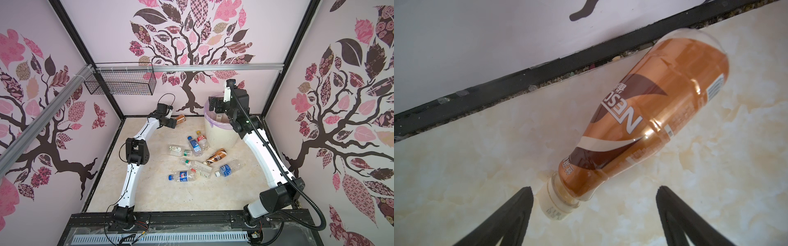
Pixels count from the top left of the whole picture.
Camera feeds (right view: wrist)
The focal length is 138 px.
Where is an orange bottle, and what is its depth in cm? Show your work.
Pixel: (650, 110)
Endpoints: (546, 216), (714, 39)
Size in the image = sqrt((714 - 546)^2 + (216 - 39)^2) = 244 px
True size: about 16.6 cm
Depth = focal length * true size / size in the image = 138 * 16.6 / 244 = 9.4 cm
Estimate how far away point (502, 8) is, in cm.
11.6
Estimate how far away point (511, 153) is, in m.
0.15
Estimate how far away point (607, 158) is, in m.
0.10
